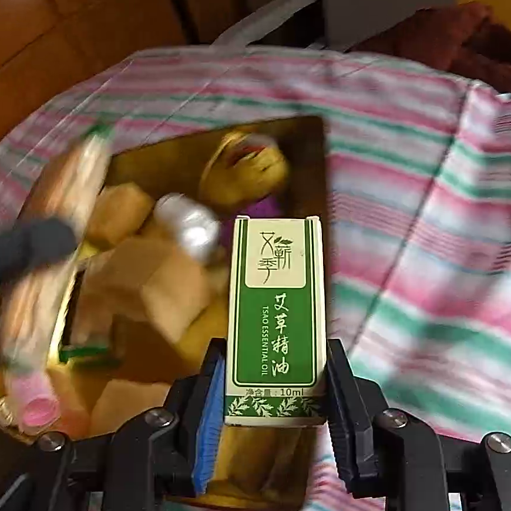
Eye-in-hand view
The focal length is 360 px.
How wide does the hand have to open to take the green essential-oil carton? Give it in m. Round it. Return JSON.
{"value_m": 0.03}
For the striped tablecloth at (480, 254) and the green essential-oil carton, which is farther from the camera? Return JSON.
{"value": "striped tablecloth"}
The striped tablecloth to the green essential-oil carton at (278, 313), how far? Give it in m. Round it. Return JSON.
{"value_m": 0.19}
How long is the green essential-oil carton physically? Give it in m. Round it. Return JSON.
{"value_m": 0.07}
